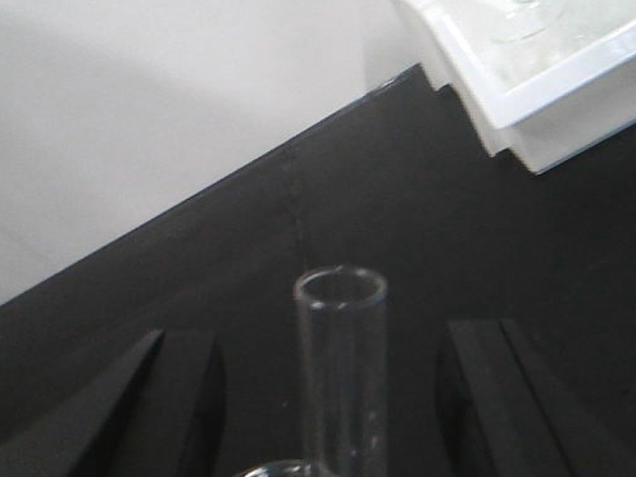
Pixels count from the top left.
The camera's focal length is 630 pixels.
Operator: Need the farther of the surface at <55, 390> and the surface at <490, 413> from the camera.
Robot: I think the surface at <55, 390>.
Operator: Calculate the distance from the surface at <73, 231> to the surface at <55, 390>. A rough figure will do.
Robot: 206 mm or so.
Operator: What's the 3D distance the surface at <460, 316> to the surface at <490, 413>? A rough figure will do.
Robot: It's about 260 mm.
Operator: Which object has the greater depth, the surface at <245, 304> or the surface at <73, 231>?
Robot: The surface at <73, 231> lies farther out.
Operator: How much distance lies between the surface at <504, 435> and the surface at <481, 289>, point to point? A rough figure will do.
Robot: I'd say 273 mm.
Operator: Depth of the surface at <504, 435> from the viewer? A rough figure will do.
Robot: The camera is 84 mm from the surface at <504, 435>.
